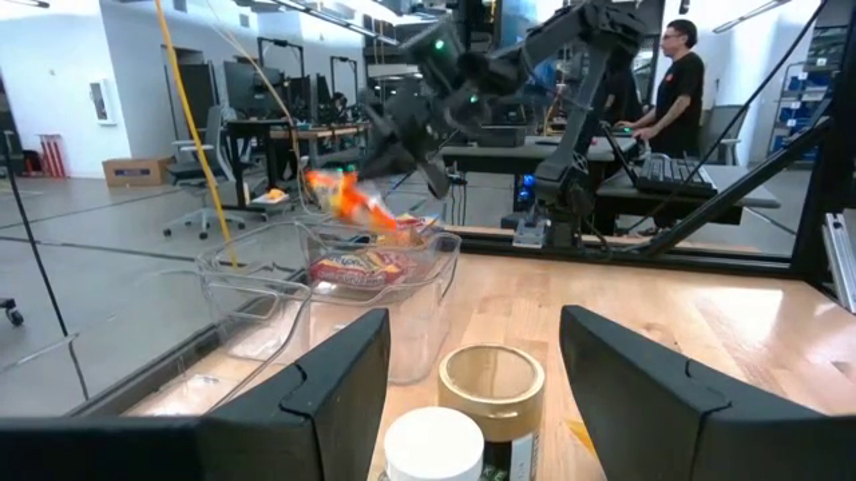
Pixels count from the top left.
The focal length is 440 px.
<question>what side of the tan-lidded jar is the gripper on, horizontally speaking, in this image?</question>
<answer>left</answer>
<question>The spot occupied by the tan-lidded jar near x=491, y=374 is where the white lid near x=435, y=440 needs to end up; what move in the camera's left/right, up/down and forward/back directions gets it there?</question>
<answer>3.3 centimeters to the right, 1.1 centimeters up, 6.1 centimeters forward</answer>
